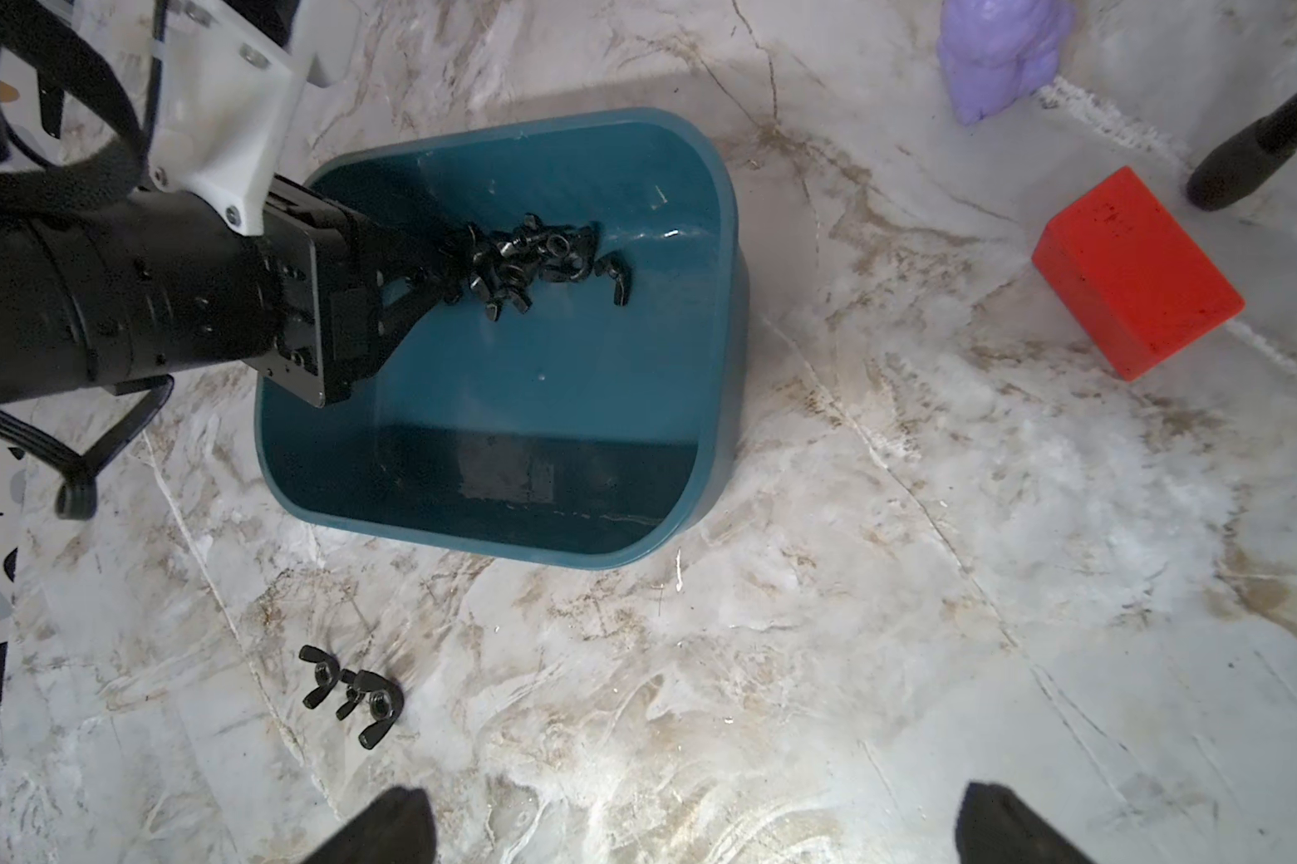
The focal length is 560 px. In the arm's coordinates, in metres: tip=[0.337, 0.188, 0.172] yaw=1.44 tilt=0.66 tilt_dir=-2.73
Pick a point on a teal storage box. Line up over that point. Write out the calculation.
Teal storage box: pixel (517, 483)
Going straight down, the gripper lands at: (837, 658)
Gap right in the image ~ -0.163 m
Gap up in the image ~ 0.073 m
Image right, in the arm's axes = (cos(yaw), sin(yaw)) = (cos(1.44), sin(1.44)) = (0.130, 0.991)
Image up, in the arm's axes = (-sin(yaw), cos(yaw)) = (-0.991, 0.130)
Move = gap right * image right + gap up * image up = -0.163 * (0.130, 0.991) + 0.073 * (-0.991, 0.130) = (-0.094, -0.152) m
Target = tip + move = (0.337, 0.188) + (-0.094, -0.152) = (0.243, 0.036) m
Distance to move = sqrt((-0.094)**2 + (-0.152)**2) = 0.179 m
Lined up before the move (within 0.02 m)? 0.179 >= 0.02, so no
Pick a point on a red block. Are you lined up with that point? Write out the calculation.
Red block: pixel (1136, 272)
Going straight down, the gripper lands at: (837, 658)
Gap right in the image ~ 0.100 m
Gap up in the image ~ 0.126 m
Image right, in the arm's axes = (cos(yaw), sin(yaw)) = (cos(1.44), sin(1.44)) = (0.130, 0.991)
Image up, in the arm's axes = (-sin(yaw), cos(yaw)) = (-0.991, 0.130)
Move = gap right * image right + gap up * image up = 0.100 * (0.130, 0.991) + 0.126 * (-0.991, 0.130) = (-0.112, 0.115) m
Target = tip + move = (0.337, 0.188) + (-0.112, 0.115) = (0.225, 0.303) m
Distance to move = sqrt((-0.112)**2 + 0.115**2) = 0.161 m
Lined up (within 0.02 m)? 0.161 >= 0.02, so no
